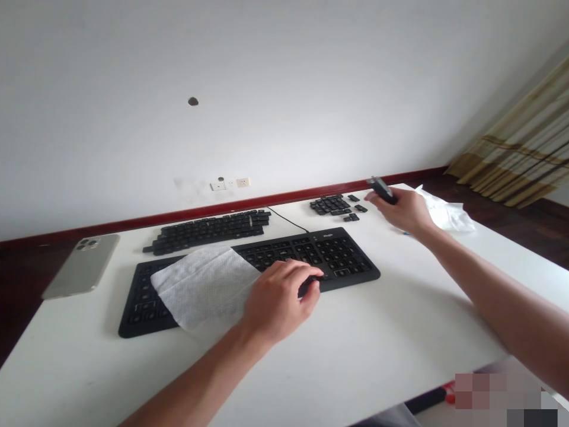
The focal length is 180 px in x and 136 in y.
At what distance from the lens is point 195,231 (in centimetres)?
41.1

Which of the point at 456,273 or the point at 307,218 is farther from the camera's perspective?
the point at 307,218

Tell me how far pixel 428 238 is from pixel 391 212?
0.07 m

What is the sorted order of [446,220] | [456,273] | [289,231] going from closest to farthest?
[456,273], [289,231], [446,220]

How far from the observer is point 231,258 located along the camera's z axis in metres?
0.35

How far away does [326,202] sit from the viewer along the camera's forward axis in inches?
20.16

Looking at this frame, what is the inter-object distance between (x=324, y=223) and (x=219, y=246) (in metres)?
0.25

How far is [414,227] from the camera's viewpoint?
1.059 ft

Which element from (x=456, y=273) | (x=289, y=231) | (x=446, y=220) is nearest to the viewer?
(x=456, y=273)

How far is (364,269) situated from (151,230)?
472 mm

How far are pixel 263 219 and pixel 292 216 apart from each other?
75 mm

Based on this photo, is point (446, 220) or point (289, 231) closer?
point (289, 231)

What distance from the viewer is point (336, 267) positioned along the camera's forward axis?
0.35m

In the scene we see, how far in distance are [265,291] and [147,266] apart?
0.24 metres

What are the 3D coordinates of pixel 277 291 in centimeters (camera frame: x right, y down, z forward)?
(-1.0, 13.7, 24.6)

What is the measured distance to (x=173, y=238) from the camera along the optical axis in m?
0.39

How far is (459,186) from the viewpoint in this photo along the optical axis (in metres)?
1.91

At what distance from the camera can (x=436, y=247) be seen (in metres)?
0.31

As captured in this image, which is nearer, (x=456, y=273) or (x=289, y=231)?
(x=456, y=273)

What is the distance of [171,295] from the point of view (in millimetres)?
287

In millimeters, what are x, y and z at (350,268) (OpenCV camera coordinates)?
(120, 133, 346)

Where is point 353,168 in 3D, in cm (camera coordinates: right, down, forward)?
(50.7, -44.0, 140.0)

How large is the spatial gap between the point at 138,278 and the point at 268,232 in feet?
0.88
